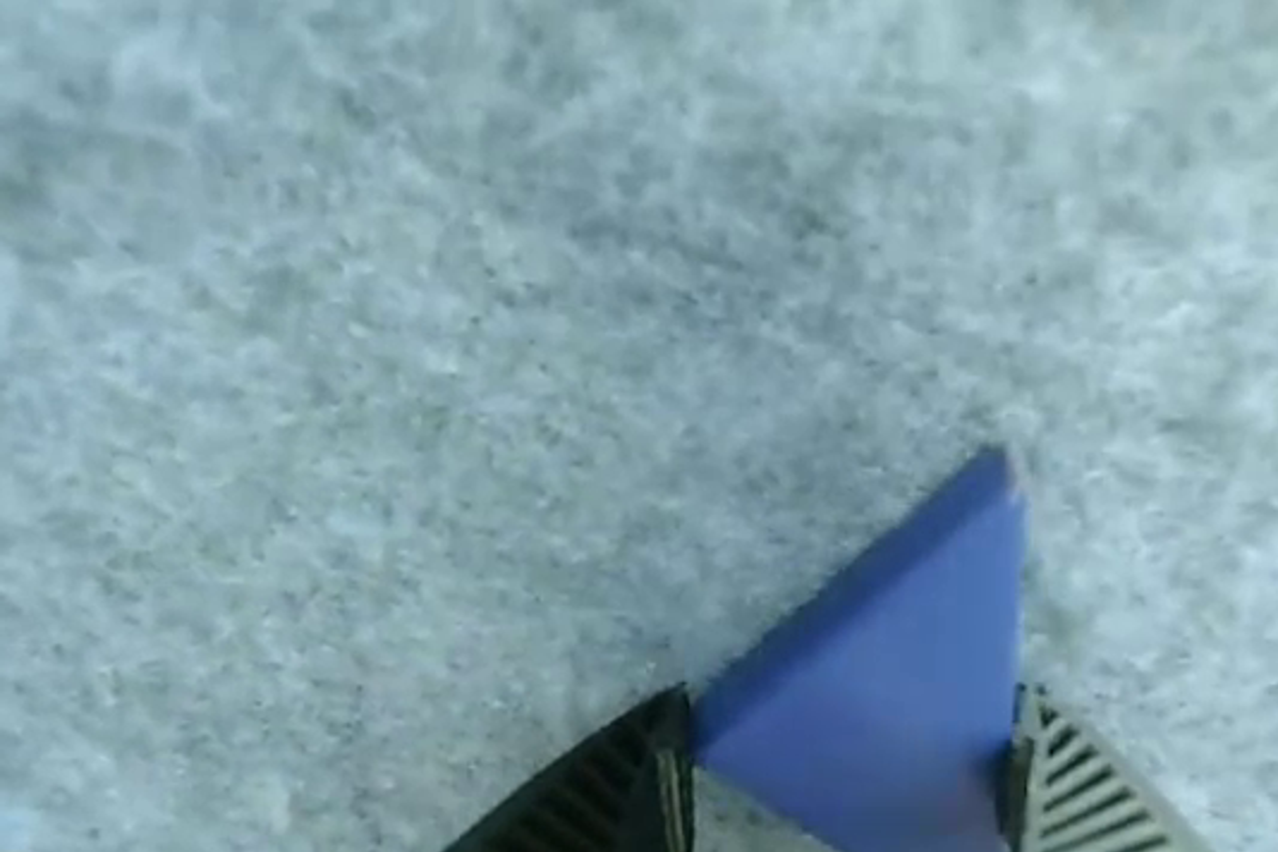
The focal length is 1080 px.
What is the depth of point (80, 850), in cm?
14.4
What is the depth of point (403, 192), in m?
0.09
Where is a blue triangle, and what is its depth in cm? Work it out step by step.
Location: (865, 721)
Endpoints: (721, 675), (1012, 696)
Span in pixels = sqrt((1012 - 721)**2 + (696 - 675)**2) = 292 px
Real span ~ 2.9 cm
Depth = focal length * real span / span in pixels = 1080 * 2.9 / 292 = 10.7 cm
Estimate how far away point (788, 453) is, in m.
0.10
